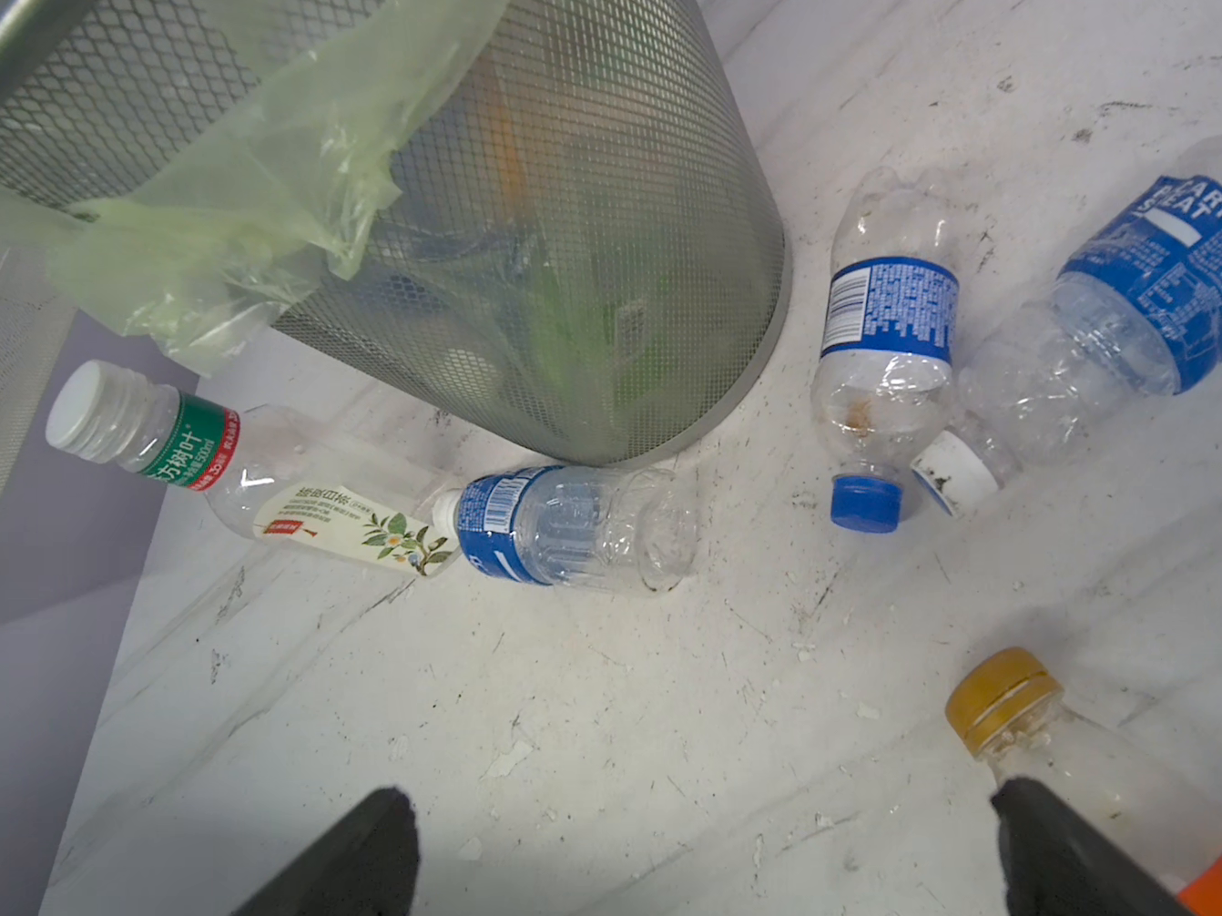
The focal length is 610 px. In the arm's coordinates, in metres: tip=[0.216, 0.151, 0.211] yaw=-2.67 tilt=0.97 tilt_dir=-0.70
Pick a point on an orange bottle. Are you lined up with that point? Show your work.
Orange bottle: at (1014, 725)
Where the gripper would land if lowered straight down: (927, 767)
Gap right in the picture ≈ 0.037 m
Gap up in the picture ≈ 0.014 m
Picture right, in the arm's axes = (cos(yaw), sin(yaw)) = (cos(-2.67), sin(-2.67)) = (-0.891, -0.454)
Picture up, in the arm's axes = (-sin(yaw), cos(yaw)) = (0.454, -0.891)
Move = gap right * picture right + gap up * picture up = 0.037 * (-0.891, -0.454) + 0.014 * (0.454, -0.891) = (-0.027, -0.029) m
New position = tip + move = (0.216, 0.151) + (-0.027, -0.029) = (0.189, 0.122) m
Length of the move = sqrt((-0.027)^2 + (-0.029)^2) = 0.040 m
Lined up (within 0.02 m)? 0.040 >= 0.02, so no
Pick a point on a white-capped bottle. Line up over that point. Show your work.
White-capped bottle: at (1173, 285)
Where the gripper would land if lowered straight down: (927, 767)
Gap right in the picture ≈ 0.114 m
Gap up in the picture ≈ 0.146 m
Picture right, in the arm's axes = (cos(yaw), sin(yaw)) = (cos(-2.67), sin(-2.67)) = (-0.891, -0.454)
Picture up, in the arm's axes = (-sin(yaw), cos(yaw)) = (0.454, -0.891)
Move = gap right * picture right + gap up * picture up = 0.114 * (-0.891, -0.454) + 0.146 * (0.454, -0.891) = (-0.035, -0.182) m
New position = tip + move = (0.216, 0.151) + (-0.035, -0.182) = (0.181, -0.031) m
Length of the move = sqrt((-0.035)^2 + (-0.182)^2) = 0.185 m
Lined up before the move (within 0.02 m)? 0.185 >= 0.02, so no
